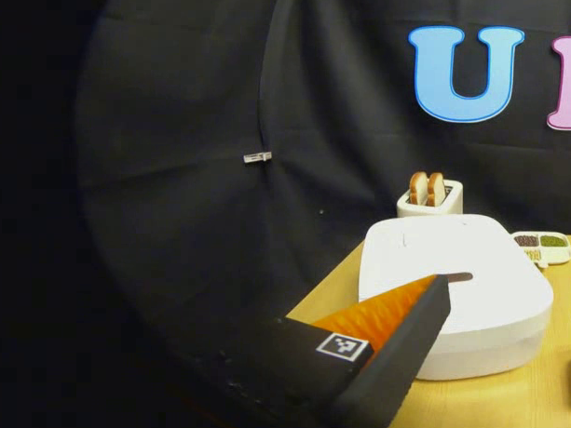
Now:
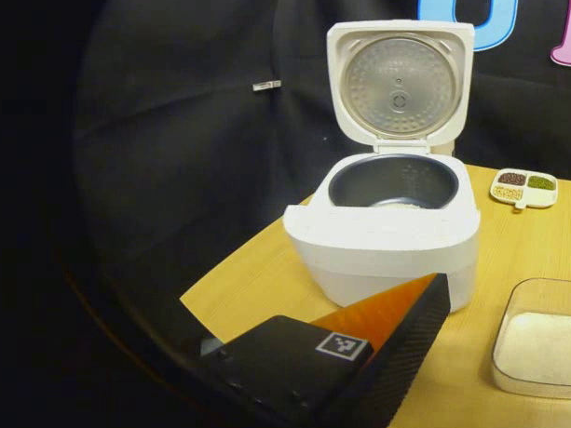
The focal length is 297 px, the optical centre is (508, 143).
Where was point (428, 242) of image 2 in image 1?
[525, 318]
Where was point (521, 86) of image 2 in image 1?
[521, 153]
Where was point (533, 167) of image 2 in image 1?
[542, 227]
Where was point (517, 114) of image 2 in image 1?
[520, 179]
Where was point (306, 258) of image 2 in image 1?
hidden
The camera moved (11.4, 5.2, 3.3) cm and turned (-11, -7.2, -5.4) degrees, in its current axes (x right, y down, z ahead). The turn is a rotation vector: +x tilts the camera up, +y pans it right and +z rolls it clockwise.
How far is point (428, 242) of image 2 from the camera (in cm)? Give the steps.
Same point in image 1: (525, 318)
Lens distortion: too large to triangulate
Depth ≈ 26.8 cm
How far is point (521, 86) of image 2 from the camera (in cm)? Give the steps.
Same point in image 1: (521, 153)
Lens distortion: too large to triangulate
Depth ≈ 80.2 cm
